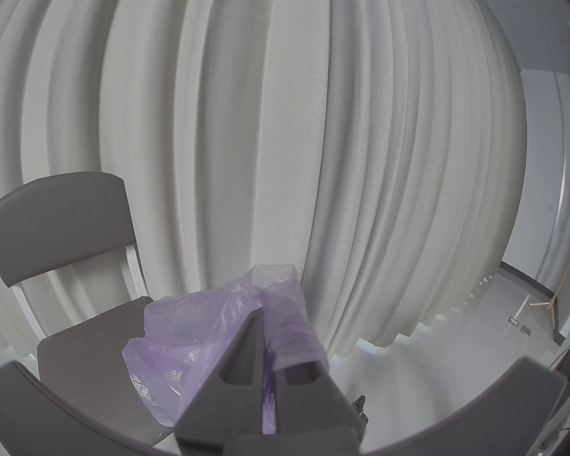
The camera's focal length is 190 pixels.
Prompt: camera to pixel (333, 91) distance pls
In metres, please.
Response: 0.338 m

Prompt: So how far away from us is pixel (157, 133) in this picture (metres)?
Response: 0.310 m

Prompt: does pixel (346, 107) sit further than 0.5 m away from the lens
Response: no

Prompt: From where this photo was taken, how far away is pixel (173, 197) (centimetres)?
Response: 39.0 cm

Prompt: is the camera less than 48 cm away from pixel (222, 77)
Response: yes

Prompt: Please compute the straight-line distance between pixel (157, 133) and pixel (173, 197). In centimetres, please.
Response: 15.1 cm

